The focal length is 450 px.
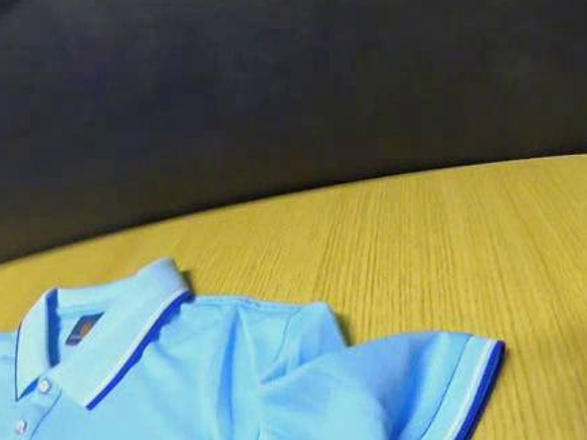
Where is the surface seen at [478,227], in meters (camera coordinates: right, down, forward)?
(0.111, 0.003, 0.245)

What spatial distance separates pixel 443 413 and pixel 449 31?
0.28 m

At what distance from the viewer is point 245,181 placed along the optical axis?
37.4cm

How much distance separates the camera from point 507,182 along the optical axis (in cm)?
28.3

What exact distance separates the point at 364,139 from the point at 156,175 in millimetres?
185

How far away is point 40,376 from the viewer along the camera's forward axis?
0.25m

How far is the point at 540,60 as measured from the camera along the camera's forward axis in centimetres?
26.8

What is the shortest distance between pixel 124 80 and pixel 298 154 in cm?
16.6

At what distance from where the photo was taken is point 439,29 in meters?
0.27

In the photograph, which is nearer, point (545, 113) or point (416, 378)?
point (416, 378)

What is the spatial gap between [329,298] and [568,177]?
20.0cm

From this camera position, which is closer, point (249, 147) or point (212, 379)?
point (212, 379)

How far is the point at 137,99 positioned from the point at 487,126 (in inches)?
11.07

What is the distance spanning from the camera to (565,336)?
0.501ft

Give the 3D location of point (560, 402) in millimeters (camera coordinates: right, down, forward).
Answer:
(97, 76, 126)

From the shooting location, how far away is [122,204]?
40.7 cm

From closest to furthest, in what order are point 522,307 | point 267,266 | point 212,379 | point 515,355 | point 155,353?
1. point 515,355
2. point 522,307
3. point 212,379
4. point 155,353
5. point 267,266

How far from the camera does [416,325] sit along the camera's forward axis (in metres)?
0.19

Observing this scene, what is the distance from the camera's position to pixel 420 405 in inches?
5.75

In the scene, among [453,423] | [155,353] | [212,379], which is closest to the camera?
[453,423]

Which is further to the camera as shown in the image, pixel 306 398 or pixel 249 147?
pixel 249 147

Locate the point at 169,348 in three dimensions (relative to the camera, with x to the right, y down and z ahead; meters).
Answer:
(-0.078, 0.083, 0.246)

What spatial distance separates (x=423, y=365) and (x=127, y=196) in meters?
0.34
